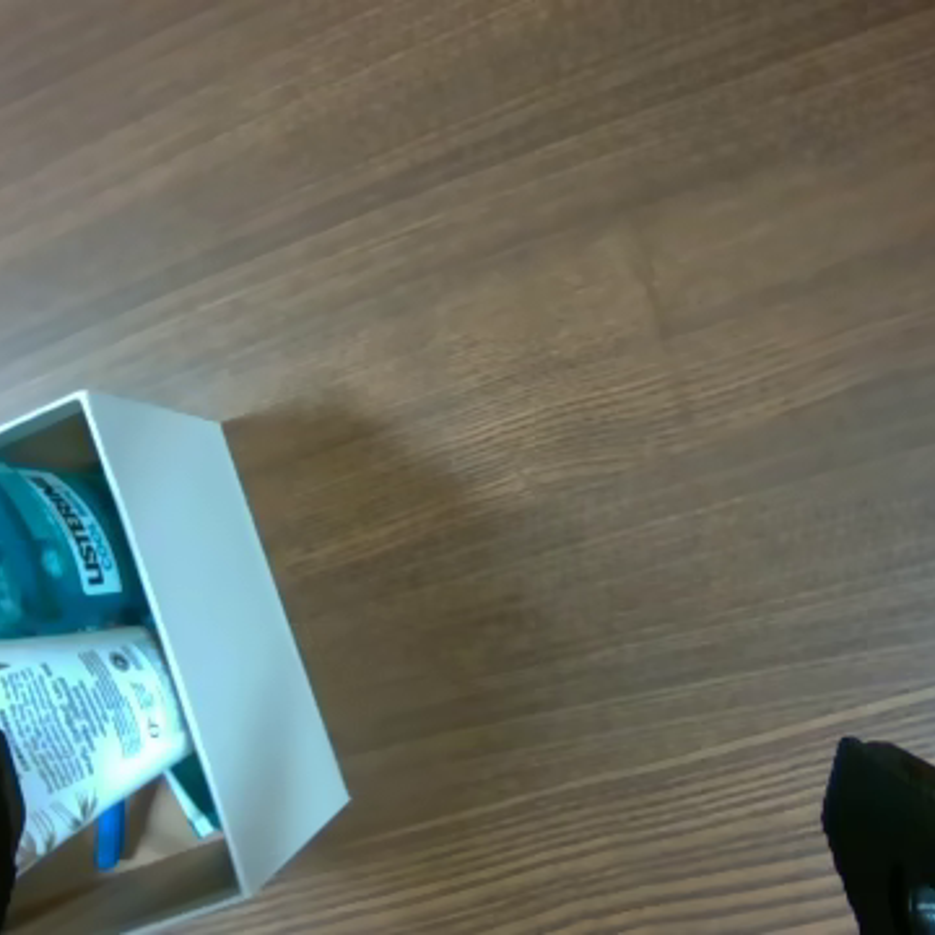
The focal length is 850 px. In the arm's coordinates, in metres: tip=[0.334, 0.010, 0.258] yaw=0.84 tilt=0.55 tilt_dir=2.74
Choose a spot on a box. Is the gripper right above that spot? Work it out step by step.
Box: pixel (120, 445)
Going straight down, the gripper lands at: (570, 602)
Error right in the image ≈ -0.157 m
Error up in the image ≈ 0.060 m
Image right, in the arm's axes = (cos(yaw), sin(yaw)) = (cos(0.84), sin(0.84)) = (0.667, 0.745)
Image up, in the arm's axes = (-sin(yaw), cos(yaw)) = (-0.745, 0.667)
Move = error right · image right + error up · image up = -0.157 · (0.667, 0.745) + 0.060 · (-0.745, 0.667) = (-0.149, -0.077) m
Goal = tip + move = (0.334, 0.010) + (-0.149, -0.077) = (0.185, -0.067) m
Distance to move = √((-0.149)² + (-0.077)²) = 0.168 m
Lined up (within 0.02 m)? 0.168 ≥ 0.02, so no
